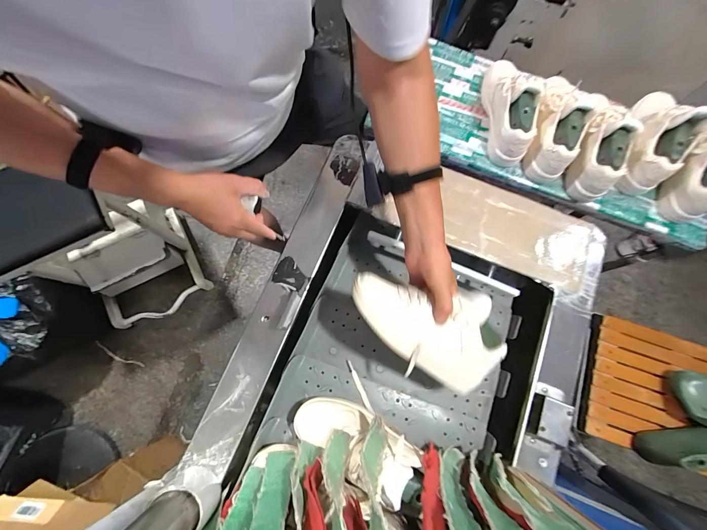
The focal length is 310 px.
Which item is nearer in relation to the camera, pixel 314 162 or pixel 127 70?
pixel 127 70

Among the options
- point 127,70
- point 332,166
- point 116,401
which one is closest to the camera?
point 127,70

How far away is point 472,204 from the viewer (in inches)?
26.23

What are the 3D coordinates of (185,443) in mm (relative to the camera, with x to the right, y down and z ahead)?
(-654, 693, 1214)

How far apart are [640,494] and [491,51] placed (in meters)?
1.302

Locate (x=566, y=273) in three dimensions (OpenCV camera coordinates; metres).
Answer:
(0.434, 0.018, 0.637)

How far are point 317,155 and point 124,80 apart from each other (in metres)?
1.277

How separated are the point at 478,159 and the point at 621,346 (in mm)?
551

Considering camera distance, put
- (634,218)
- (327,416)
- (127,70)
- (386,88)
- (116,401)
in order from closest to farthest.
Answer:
(127,70) → (386,88) → (327,416) → (634,218) → (116,401)

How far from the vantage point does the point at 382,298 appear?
0.486 metres

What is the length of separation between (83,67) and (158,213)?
119.7cm

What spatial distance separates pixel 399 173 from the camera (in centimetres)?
45.0

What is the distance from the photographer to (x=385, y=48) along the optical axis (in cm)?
33.8

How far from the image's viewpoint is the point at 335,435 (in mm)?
503

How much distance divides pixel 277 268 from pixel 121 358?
1.094m

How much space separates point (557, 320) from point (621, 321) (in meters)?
0.284

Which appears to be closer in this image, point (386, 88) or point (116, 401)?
point (386, 88)

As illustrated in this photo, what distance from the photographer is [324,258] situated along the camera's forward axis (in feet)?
2.021

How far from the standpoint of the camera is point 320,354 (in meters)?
0.633

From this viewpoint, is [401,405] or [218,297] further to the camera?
[218,297]

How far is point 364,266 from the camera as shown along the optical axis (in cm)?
69.4

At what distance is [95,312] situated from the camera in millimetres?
1288

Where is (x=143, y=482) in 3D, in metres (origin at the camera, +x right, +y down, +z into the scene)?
(-0.619, 0.642, 0.922)
